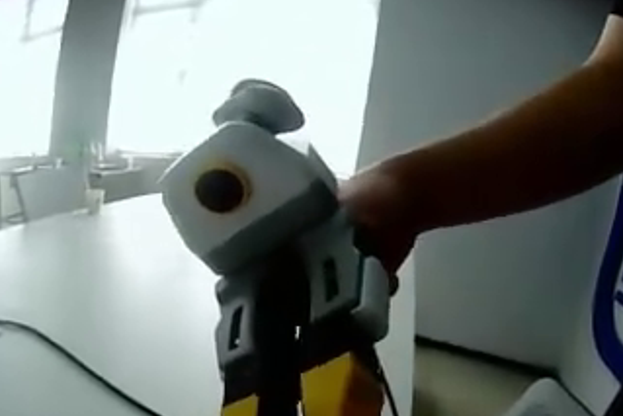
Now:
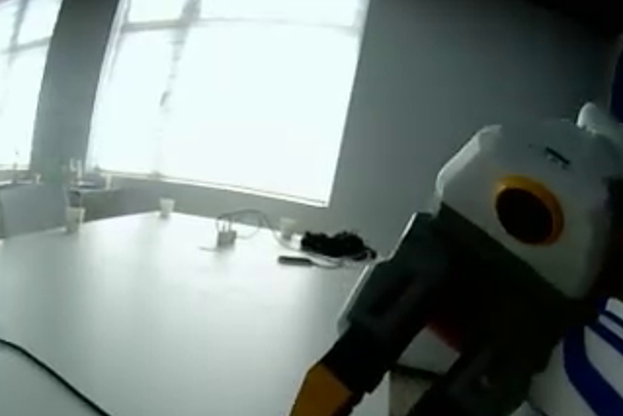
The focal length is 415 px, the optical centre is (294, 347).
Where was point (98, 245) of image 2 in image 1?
[119, 224]
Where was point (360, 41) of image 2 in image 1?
[378, 11]
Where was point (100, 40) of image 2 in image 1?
[113, 24]
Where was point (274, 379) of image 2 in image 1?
hidden
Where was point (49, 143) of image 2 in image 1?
[69, 128]
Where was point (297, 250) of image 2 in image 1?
hidden
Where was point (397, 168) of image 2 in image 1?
[421, 138]
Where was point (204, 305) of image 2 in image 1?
hidden
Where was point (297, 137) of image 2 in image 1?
[319, 109]
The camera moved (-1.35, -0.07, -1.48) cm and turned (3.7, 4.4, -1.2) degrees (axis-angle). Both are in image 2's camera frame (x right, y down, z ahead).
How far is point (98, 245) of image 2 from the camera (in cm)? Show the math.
Same point in image 1: (119, 224)
Lens distortion: too large to triangulate
Estimated depth ≈ 115.5 cm
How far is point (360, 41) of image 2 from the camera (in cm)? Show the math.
Same point in image 1: (378, 11)
Lens distortion: too large to triangulate
Estimated depth ≈ 186.7 cm
